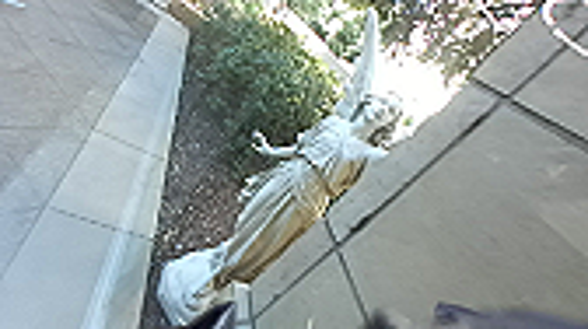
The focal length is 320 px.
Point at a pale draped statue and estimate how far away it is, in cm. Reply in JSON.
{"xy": [288, 194], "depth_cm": 106.7}
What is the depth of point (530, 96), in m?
0.47
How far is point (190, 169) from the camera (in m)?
2.08
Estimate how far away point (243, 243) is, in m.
1.19
